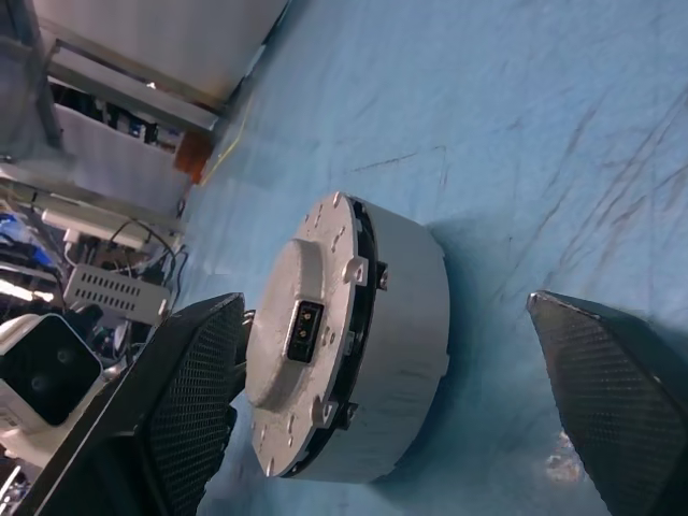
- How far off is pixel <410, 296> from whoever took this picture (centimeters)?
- Approximately 11.1 centimeters
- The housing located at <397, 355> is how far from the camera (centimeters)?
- Approximately 10.7 centimeters
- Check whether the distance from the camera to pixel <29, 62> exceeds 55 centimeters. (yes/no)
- Yes
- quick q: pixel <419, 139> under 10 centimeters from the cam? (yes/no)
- No
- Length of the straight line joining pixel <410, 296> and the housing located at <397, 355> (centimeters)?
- Approximately 1.5 centimeters
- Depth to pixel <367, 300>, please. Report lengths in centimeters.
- Approximately 10.8 centimeters
